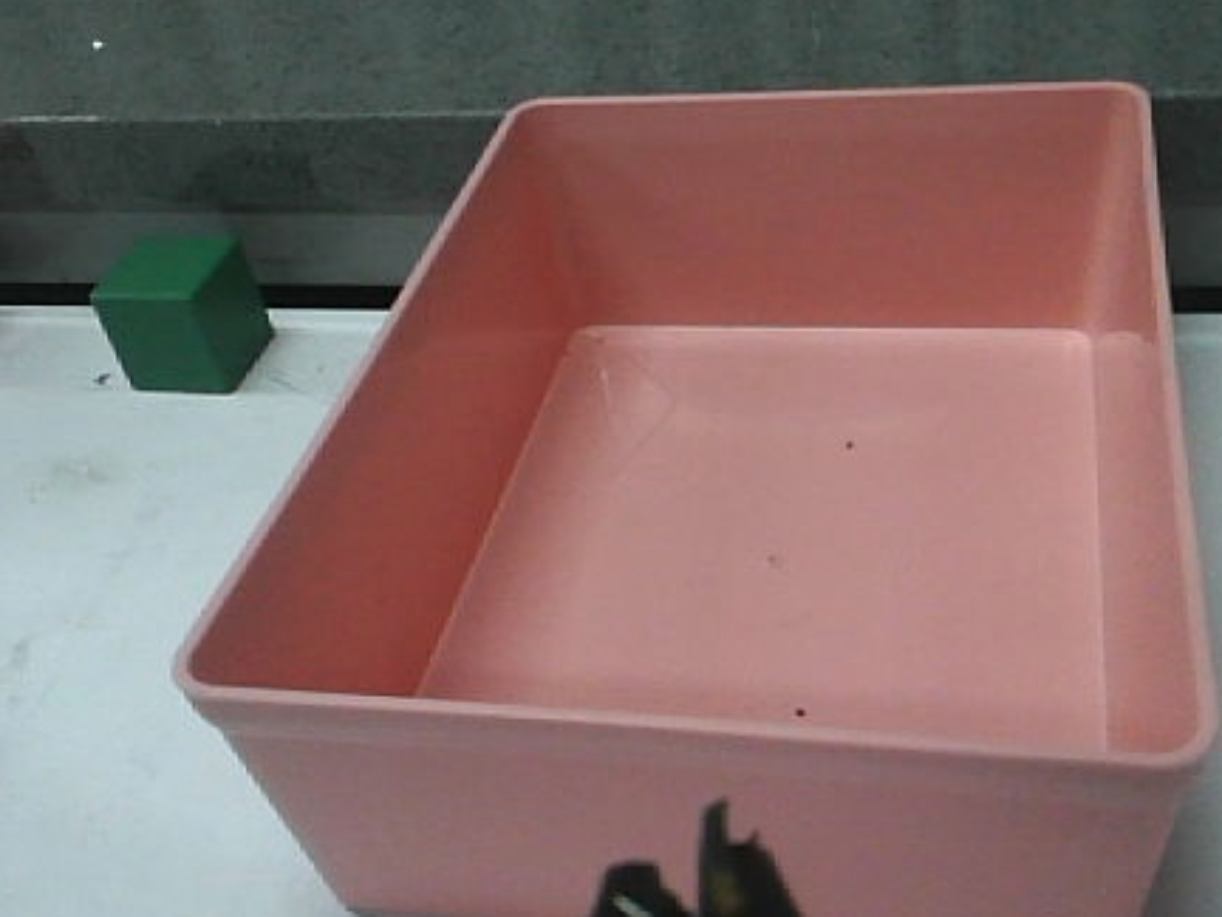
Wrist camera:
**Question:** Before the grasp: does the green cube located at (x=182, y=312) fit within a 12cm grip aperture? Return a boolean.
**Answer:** True

